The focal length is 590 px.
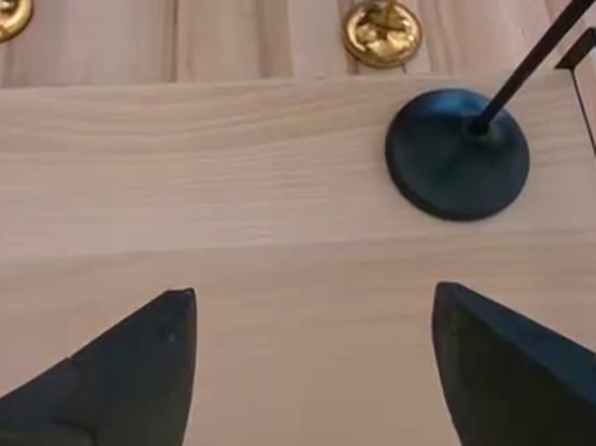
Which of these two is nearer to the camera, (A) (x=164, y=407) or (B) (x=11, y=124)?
(A) (x=164, y=407)

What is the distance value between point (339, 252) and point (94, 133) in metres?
0.13

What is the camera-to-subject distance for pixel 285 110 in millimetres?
292

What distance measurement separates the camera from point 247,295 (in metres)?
0.26

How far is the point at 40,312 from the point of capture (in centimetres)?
24.7

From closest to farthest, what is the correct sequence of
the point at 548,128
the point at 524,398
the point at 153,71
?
1. the point at 524,398
2. the point at 548,128
3. the point at 153,71

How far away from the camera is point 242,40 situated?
468mm

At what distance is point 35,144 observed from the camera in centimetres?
27.2

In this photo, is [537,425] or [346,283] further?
[346,283]

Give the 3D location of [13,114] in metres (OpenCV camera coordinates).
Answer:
(-0.140, -0.054, 0.276)

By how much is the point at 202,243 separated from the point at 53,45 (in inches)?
11.21

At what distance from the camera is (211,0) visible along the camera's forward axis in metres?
0.48

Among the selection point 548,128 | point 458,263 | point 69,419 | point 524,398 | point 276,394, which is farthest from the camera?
point 548,128

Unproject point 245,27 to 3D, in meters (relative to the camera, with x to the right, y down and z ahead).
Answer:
(-0.044, -0.161, 0.472)

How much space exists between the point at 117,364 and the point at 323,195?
213 mm

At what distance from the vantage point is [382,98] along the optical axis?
0.30 meters

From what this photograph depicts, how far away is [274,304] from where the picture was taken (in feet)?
0.85

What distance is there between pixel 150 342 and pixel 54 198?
0.21m

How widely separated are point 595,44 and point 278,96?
0.16 m

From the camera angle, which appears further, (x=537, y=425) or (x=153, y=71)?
(x=153, y=71)

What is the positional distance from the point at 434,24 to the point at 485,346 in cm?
45.2

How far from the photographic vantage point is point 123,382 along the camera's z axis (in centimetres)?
6.6

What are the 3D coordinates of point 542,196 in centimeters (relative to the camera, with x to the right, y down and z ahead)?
(11.8, -1.3, 28.8)
